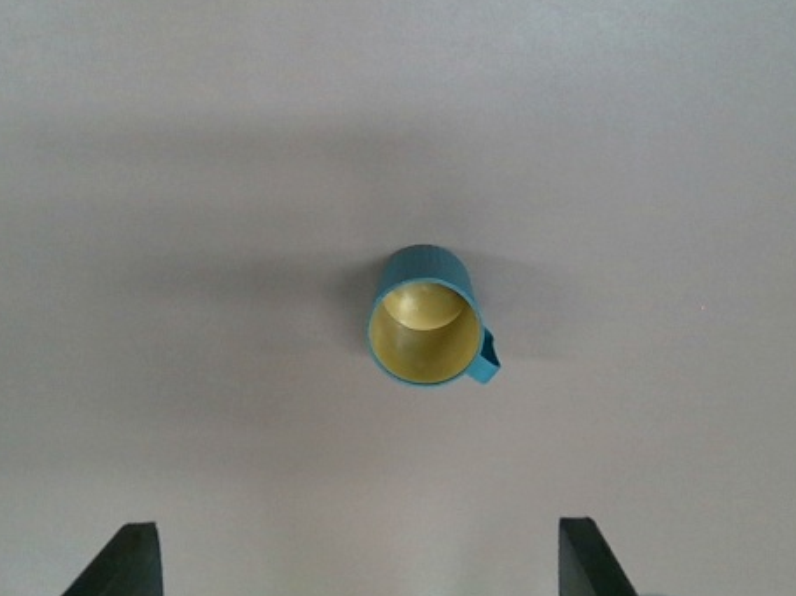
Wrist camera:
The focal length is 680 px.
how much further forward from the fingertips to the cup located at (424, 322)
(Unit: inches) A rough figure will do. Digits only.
16

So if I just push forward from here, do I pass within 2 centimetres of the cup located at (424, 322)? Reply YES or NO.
NO

